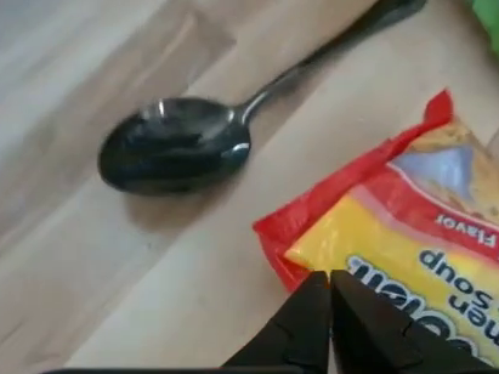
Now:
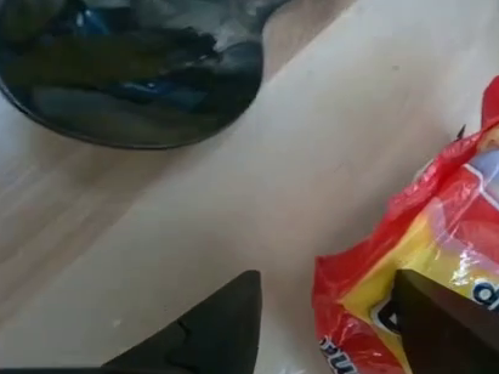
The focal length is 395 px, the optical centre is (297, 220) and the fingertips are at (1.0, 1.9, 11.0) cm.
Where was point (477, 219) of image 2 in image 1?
[407, 203]
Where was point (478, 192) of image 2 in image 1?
[406, 187]
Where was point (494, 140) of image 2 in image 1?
[413, 146]
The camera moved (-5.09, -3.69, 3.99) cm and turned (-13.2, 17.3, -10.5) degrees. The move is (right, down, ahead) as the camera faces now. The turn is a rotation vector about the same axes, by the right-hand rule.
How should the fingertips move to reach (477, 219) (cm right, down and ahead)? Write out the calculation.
Same point in image 1: (407, 203)
Lens distortion: small
Without the rotation = (407, 203) rotated by (13.2, -17.3, 10.5) degrees = (296, 121)
Disparity in x = 296 - 477 = -181 px
Pixels from centre = 296 - 297 = -1 px
Depth = (focal length * move right - pixels from centre * move ahead) / disparity = (395 * (-5.09) - (-1) * 3.99) / (-181) = (-2010.55 - (-3.99)) / (-181) = -2006.56 / (-181) = 11.1 cm
Right of the camera = (x - centre x) * depth / focal length = (477 - 297) * 11.1 / 395 = 5.1 cm
Down from the camera = (y - centre y) * depth / focal length = (219 - 220) * 11.1 / 395 = 0.0 cm
From the fingertips = (right, down, depth) - fingertips = (5.1, 0.0, 11.1) - (1.0, 1.9, 11.0) = (4.1, -1.9, 0.1) cm
Is that point where the fingertips would close? maybe
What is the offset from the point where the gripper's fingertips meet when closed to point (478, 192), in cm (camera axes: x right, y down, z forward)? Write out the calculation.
Same point in image 1: (406, 187)
Lens distortion: small
Without the rotation = (406, 187) rotated by (13.2, -17.3, 10.5) degrees = (299, 105)
Disparity in x = 299 - 478 = -179 px
Pixels from centre = 299 - 297 = 2 px
Depth = (focal length * move right - pixels from centre * move ahead) / disparity = (395 * (-5.09) - 2 * 3.99) / (-179) = (-2010.55 - 7.98) / (-179) = -2018.53 / (-179) = 11.3 cm
Right of the camera = (x - centre x) * depth / focal length = (478 - 297) * 11.3 / 395 = 5.2 cm
Down from the camera = (y - centre y) * depth / focal length = (192 - 220) * 11.3 / 395 = -0.8 cm
From the fingertips = (right, down, depth) - fingertips = (5.2, -0.8, 11.3) - (1.0, 1.9, 11.0) = (4.2, -2.7, 0.3) cm
Is that point where the fingertips would close? no
